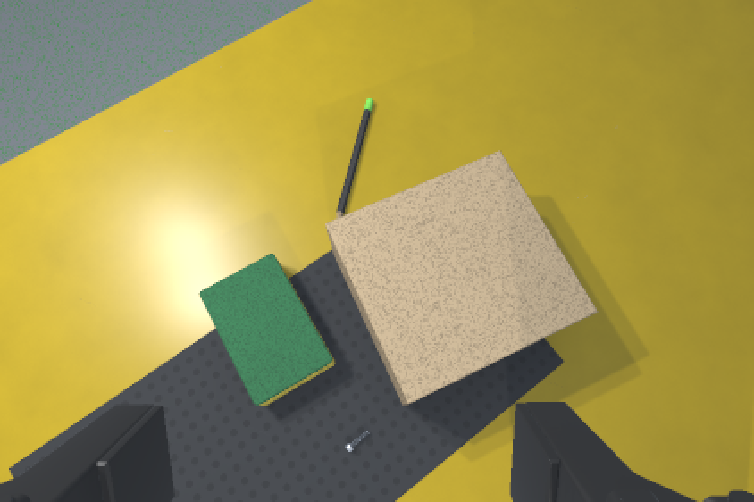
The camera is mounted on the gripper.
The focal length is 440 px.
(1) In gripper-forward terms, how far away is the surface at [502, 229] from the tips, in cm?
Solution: I'd say 24.8 cm.
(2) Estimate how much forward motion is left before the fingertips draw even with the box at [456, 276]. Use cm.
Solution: Around 22.9 cm forward.
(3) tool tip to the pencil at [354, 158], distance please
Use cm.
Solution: About 36.2 cm straight-line.
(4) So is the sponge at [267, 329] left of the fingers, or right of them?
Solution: It's left for the sponge at [267, 329].
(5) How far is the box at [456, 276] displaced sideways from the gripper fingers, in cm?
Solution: Roughly 6.3 cm right.
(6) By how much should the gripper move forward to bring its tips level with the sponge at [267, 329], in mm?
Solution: It's 251 mm.
